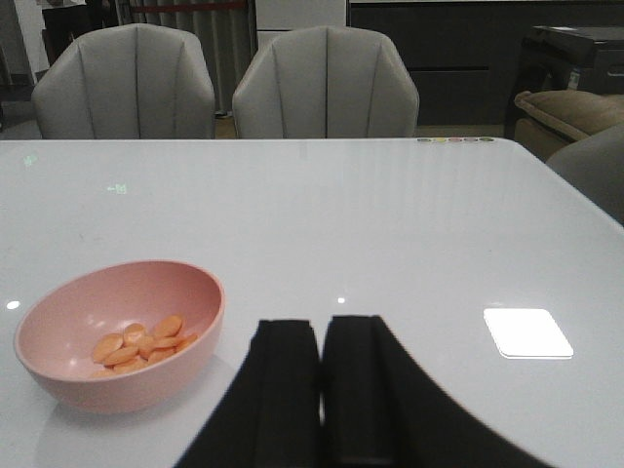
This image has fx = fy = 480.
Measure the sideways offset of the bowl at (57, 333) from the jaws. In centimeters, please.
Maybe 17.5 cm to the left.
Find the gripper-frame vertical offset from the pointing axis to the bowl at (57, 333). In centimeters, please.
You'd move 11.5 cm down.
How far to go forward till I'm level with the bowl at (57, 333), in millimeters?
181 mm forward.
